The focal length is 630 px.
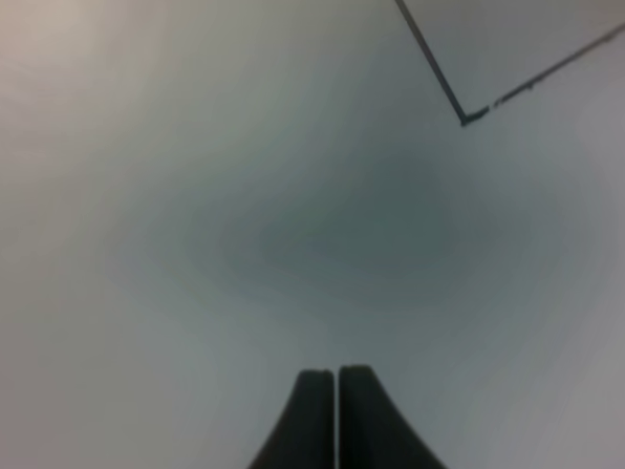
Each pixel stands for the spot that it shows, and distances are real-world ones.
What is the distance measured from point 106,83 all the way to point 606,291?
213 millimetres

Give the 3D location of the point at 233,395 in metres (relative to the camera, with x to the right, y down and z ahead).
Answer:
(-0.032, 0.065, 0.255)

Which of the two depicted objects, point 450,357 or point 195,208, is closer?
point 195,208

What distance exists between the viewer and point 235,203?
22.6 centimetres

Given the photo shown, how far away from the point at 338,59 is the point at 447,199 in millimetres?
68

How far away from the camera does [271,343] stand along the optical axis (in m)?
0.250

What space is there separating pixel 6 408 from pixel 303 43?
17.3cm

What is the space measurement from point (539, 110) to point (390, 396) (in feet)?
0.422

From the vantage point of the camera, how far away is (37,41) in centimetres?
19.7

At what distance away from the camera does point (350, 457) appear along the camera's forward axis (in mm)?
97

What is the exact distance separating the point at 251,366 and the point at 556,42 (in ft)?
0.542

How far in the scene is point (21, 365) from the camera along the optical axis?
234 millimetres

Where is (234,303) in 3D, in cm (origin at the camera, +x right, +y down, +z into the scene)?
(-3.0, 2.6, 24.0)

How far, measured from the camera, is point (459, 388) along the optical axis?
0.274m

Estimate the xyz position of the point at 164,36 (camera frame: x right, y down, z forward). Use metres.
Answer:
(-0.047, -0.063, 0.202)

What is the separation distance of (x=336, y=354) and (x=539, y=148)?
0.367 ft

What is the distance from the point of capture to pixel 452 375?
271 mm

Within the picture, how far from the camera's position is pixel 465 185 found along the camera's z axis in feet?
0.789

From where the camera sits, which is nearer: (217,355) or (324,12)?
(324,12)

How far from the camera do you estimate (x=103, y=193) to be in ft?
0.709
